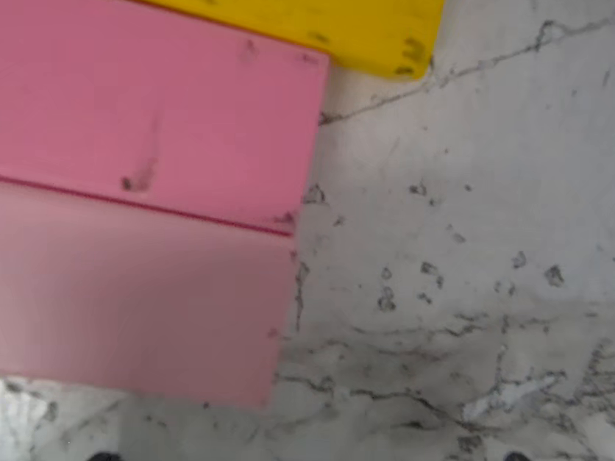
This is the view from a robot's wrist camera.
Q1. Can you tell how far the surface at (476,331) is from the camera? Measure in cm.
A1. approximately 11cm

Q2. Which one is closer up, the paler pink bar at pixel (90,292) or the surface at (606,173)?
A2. the paler pink bar at pixel (90,292)

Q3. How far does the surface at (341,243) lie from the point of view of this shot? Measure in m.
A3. approximately 0.10m

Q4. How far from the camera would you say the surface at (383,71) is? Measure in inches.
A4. approximately 3in

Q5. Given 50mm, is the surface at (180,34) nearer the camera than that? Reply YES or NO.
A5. NO

